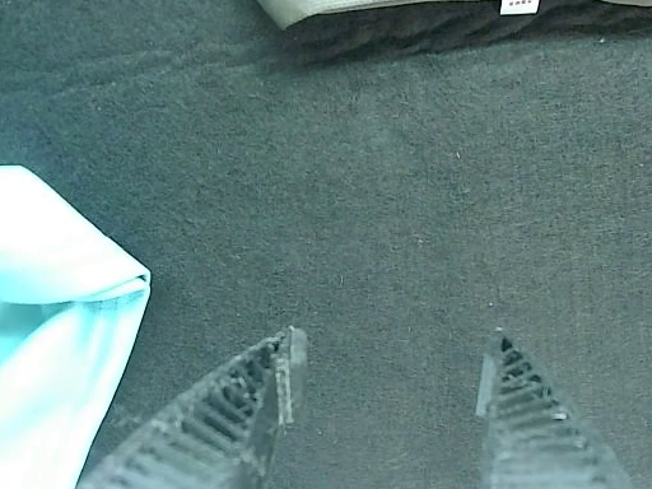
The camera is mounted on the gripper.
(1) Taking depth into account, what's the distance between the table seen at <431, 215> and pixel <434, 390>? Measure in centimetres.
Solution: 7.6cm
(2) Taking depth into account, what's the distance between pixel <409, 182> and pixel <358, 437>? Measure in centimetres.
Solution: 11.2cm
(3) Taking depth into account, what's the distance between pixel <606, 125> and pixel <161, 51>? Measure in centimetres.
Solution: 18.0cm
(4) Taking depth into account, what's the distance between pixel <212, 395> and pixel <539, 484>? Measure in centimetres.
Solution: 5.8cm
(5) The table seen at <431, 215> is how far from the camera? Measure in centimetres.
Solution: 24.0cm
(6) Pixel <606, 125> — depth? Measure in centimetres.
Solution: 23.5cm
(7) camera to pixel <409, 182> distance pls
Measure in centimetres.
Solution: 23.8cm
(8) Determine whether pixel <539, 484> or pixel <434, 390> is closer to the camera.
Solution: pixel <539, 484>
